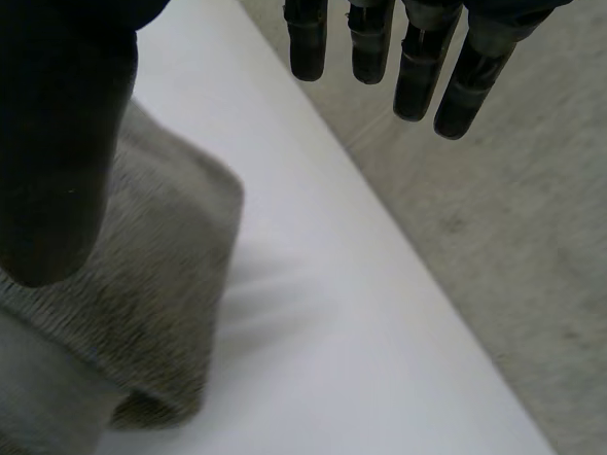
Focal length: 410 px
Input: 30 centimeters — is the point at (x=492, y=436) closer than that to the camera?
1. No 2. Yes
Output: 1. No
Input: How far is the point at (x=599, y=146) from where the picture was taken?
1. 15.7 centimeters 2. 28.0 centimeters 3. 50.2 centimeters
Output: 3. 50.2 centimeters
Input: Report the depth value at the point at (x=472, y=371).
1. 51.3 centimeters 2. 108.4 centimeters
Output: 1. 51.3 centimeters
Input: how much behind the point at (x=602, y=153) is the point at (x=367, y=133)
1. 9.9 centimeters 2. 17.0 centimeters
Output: 2. 17.0 centimeters
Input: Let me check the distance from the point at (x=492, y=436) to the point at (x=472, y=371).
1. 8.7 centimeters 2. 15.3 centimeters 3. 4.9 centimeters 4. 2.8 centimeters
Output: 1. 8.7 centimeters
